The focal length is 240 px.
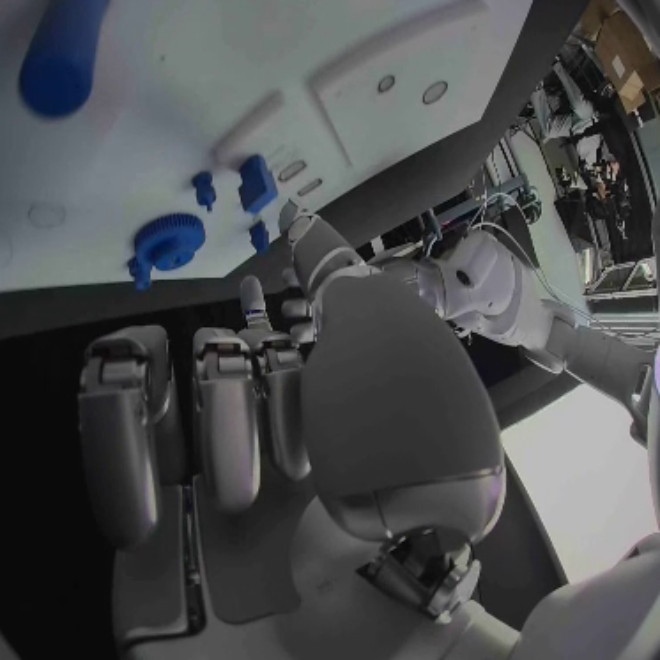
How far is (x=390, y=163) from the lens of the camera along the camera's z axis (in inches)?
9.05

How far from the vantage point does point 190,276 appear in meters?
0.27

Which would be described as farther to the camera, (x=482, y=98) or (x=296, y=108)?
(x=482, y=98)

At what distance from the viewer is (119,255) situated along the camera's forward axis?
143 mm

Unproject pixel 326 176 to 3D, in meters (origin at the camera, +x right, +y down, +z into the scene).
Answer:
(-0.002, -0.111, 0.197)

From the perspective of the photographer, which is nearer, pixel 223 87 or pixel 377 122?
pixel 223 87

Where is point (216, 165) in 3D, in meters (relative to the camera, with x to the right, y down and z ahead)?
(-0.072, -0.084, 0.127)

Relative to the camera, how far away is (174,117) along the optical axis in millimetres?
79

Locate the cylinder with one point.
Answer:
[66, 39]

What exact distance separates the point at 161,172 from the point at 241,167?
0.05 meters

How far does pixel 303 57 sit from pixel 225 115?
47mm

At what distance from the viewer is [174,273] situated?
23.5cm

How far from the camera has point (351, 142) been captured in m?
0.16

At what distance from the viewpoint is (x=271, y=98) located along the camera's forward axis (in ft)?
0.33

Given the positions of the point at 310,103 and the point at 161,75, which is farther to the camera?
the point at 310,103

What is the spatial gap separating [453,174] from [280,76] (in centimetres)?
40.0

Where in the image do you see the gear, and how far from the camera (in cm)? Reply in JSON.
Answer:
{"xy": [163, 245], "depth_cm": 15.3}

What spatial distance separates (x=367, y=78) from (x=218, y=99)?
0.273 feet

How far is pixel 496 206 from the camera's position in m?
1.27

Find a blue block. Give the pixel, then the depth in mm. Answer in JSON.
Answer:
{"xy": [257, 179], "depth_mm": 127}
